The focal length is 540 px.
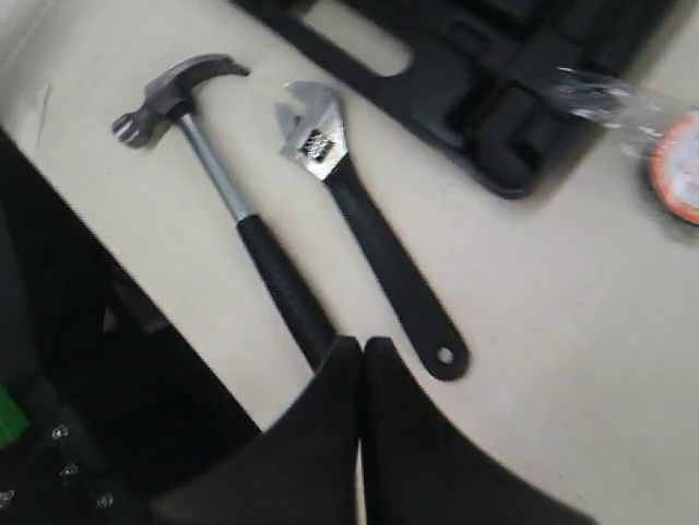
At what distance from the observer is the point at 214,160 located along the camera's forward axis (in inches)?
13.67

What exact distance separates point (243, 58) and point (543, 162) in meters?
0.207

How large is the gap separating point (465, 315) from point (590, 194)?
0.089 meters

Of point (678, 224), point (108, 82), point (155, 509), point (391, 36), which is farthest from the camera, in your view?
point (108, 82)

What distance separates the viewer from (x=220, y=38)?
14.48 inches

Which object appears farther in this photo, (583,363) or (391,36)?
(391,36)

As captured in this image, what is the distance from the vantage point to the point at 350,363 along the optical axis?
10.0 centimetres

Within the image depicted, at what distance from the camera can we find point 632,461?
25.5 cm

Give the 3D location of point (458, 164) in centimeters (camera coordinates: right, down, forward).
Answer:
(5.8, -4.0, 28.2)

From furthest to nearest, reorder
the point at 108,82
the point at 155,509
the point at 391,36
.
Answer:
the point at 108,82 > the point at 391,36 > the point at 155,509

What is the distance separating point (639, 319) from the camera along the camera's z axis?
0.862 ft

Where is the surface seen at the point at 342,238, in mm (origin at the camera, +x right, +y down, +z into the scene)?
(-3, -1, 318)

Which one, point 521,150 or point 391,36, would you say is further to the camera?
point 391,36

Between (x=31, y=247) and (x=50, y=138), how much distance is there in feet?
0.271

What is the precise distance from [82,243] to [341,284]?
10.02 inches

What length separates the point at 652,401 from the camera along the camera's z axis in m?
0.256

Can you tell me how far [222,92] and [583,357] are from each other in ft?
0.888

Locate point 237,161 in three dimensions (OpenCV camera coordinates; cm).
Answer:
(-7.2, -5.1, 34.9)

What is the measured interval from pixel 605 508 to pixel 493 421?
61mm

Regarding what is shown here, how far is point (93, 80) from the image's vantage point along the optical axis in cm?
39.8

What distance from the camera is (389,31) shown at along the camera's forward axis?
30.6cm

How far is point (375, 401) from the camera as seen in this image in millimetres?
89
